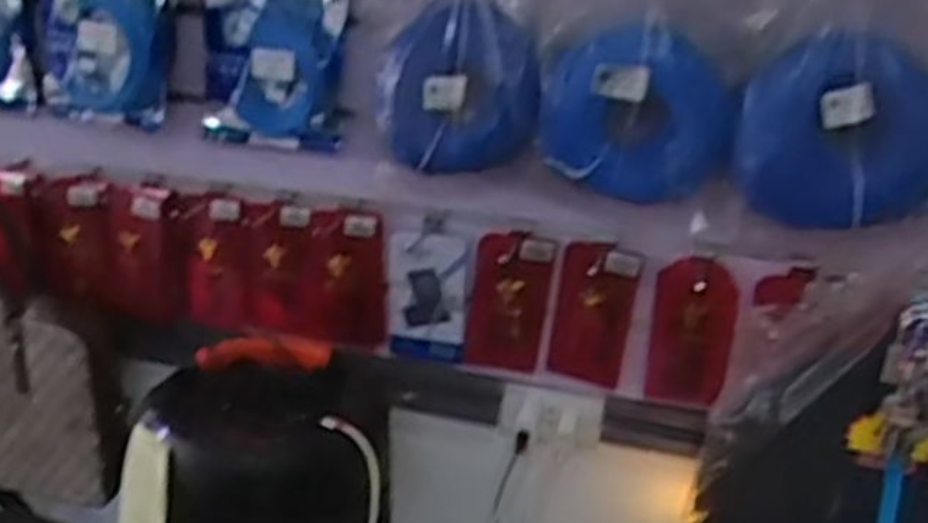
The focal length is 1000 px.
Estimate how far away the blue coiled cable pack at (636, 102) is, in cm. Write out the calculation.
Opposite edges: (539, 113), (733, 113)
Actual size ≈ 19.5 cm
Size in pixels = 733 - 539 = 194 px
Distance from the camera = focal length * actual size / size in pixels = 1000 * 19.5 / 194 = 100.5 cm
